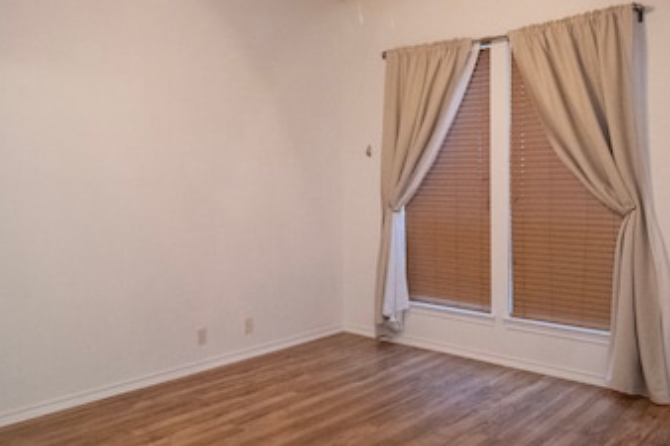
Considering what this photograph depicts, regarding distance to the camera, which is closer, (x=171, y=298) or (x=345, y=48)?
(x=171, y=298)

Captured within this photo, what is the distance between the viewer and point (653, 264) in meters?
3.76

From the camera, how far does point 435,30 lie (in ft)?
16.1

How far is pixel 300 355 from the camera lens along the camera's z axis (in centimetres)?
504

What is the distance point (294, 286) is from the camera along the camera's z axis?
535 cm

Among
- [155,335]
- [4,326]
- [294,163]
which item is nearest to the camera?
[4,326]

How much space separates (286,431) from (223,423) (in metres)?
0.42

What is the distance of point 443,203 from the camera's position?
5.03 metres

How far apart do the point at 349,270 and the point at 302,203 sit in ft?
2.70

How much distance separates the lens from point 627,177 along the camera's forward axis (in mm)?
3788

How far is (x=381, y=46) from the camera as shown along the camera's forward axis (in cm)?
529

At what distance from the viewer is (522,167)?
4.48 meters

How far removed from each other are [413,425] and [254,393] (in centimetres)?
117

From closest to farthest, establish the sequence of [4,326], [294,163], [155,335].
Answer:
[4,326] → [155,335] → [294,163]

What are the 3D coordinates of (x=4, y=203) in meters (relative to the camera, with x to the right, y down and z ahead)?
(-1.94, -0.13, 3.75)

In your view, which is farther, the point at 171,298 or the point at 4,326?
the point at 171,298

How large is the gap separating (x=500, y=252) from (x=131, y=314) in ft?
8.99

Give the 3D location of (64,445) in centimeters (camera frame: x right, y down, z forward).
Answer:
(-147, 121, 352)

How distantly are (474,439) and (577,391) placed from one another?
107 cm

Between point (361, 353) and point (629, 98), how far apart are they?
9.32 feet

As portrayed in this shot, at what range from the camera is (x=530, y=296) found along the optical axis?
14.8ft

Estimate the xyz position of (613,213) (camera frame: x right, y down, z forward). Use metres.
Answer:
(1.90, -0.07, 3.96)

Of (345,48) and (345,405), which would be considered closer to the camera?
(345,405)
